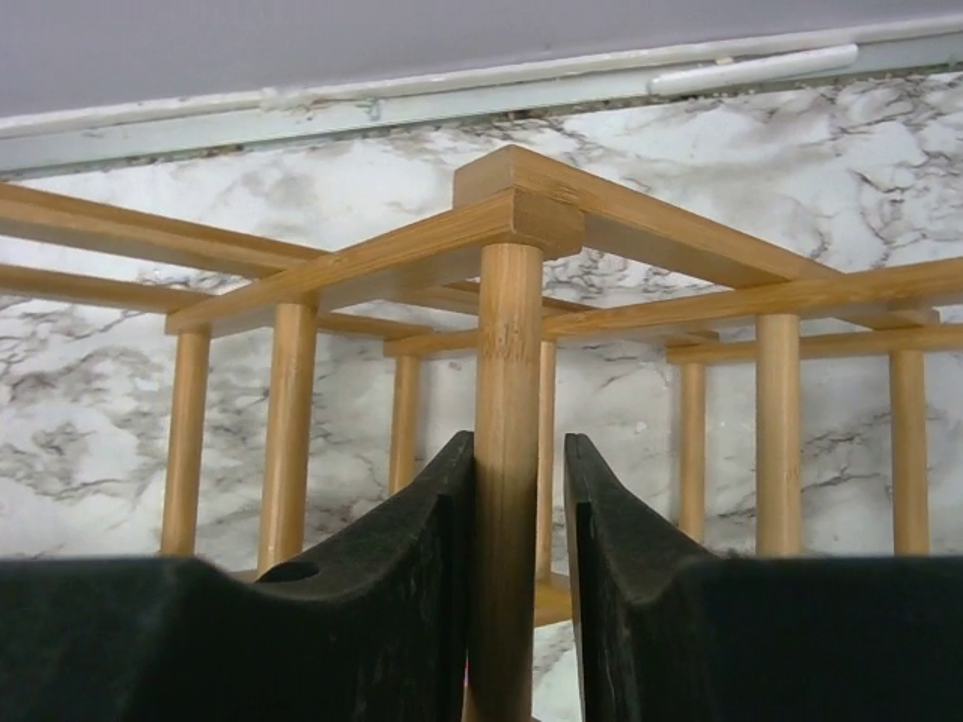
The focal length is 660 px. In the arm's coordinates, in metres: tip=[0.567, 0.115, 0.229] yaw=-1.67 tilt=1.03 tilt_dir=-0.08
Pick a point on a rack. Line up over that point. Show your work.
Rack: pixel (510, 346)
Spot straight below the gripper: (526, 448)
Gap right in the picture ≈ -0.001 m
Gap up in the picture ≈ 0.019 m
Picture right, in the arm's axes = (cos(yaw), sin(yaw)) = (cos(-1.67), sin(-1.67)) = (-0.099, -0.995)
Picture up, in the arm's axes = (-sin(yaw), cos(yaw)) = (0.995, -0.099)
Move = gap right * picture right + gap up * picture up = -0.001 * (-0.099, -0.995) + 0.019 * (0.995, -0.099) = (0.019, -0.001) m
Goal = tip + move = (0.567, 0.115) + (0.019, -0.001) = (0.586, 0.114) m
Length of the move = sqrt(0.019^2 + (-0.001)^2) = 0.019 m
Lined up before the move (within 0.02 m)? 0.019 < 0.02, so yes
